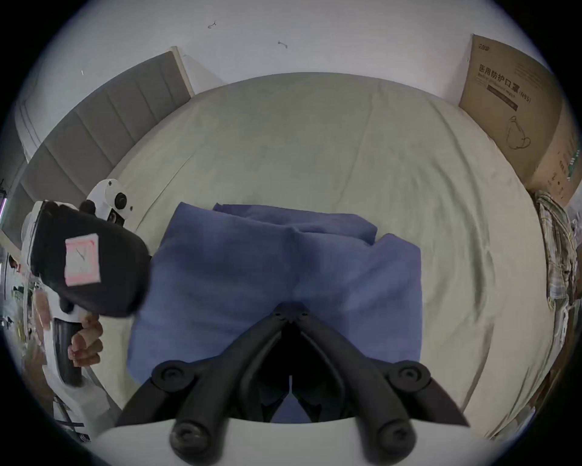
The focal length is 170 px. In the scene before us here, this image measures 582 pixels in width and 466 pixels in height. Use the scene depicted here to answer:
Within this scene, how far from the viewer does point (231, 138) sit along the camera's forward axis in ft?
0.88

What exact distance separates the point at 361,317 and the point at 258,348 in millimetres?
64

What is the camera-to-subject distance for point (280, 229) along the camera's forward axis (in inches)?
4.87

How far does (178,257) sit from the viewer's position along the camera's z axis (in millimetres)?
116

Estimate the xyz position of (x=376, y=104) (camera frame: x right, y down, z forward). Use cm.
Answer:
(20.5, -31.1, 30.5)

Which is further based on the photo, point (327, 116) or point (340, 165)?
point (327, 116)

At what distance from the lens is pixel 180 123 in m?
0.40

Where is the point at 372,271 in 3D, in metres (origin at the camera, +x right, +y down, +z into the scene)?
(0.055, 0.026, 0.106)

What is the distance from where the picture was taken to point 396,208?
0.16m

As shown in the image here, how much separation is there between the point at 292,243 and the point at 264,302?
0.146 feet

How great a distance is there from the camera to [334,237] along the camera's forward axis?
118mm

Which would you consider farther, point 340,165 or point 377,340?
point 340,165

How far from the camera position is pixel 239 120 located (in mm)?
307

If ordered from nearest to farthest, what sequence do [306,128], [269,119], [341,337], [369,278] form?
[341,337] → [369,278] → [306,128] → [269,119]

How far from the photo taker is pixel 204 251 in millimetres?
119

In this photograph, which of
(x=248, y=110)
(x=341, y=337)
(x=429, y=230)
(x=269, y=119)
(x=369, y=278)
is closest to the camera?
(x=341, y=337)

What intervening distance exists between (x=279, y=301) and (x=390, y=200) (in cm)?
15.1

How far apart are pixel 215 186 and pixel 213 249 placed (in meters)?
0.12

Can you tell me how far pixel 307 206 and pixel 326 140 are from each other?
0.422ft

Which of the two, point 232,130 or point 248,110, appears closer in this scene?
point 232,130

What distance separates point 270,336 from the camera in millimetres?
69

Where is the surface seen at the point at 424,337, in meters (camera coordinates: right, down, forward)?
(0.110, 0.085, 0.096)

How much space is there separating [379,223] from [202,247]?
157 mm
